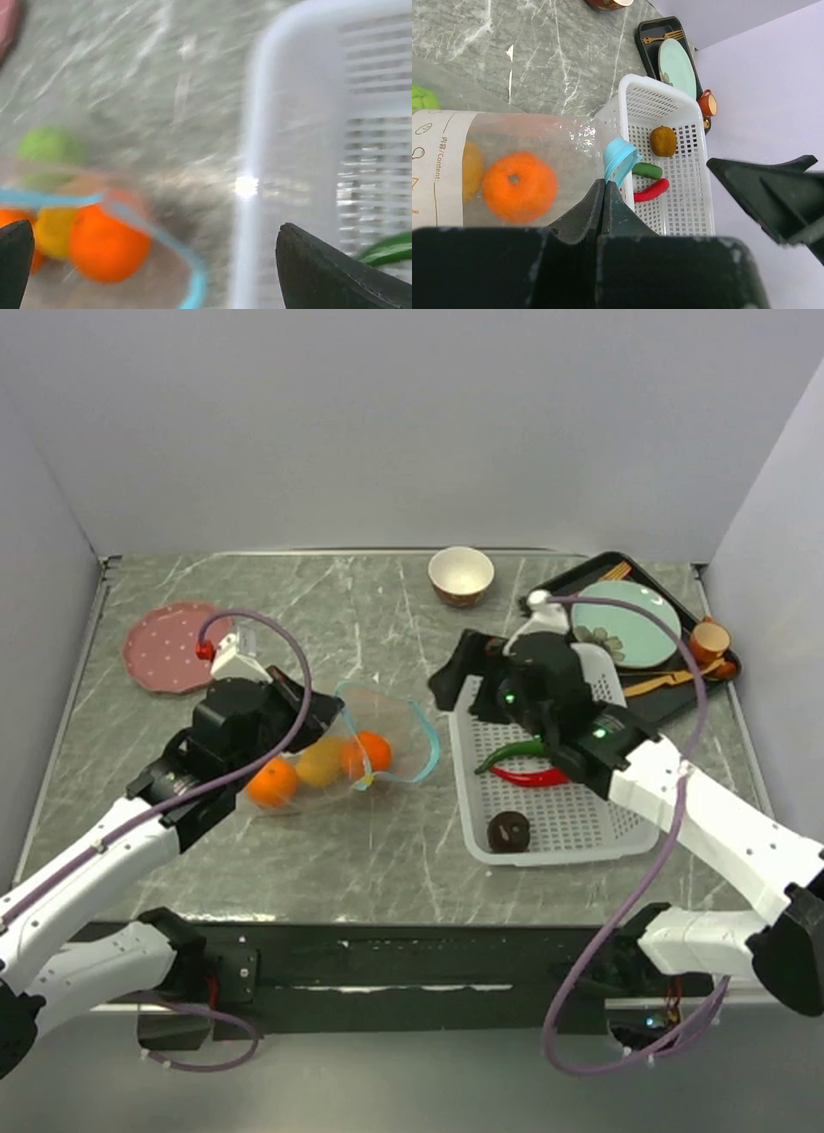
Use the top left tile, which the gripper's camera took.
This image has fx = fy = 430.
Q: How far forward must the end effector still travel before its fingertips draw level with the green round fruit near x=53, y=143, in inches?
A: 8.2 in
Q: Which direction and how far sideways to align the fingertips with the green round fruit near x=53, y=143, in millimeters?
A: left by 106 mm
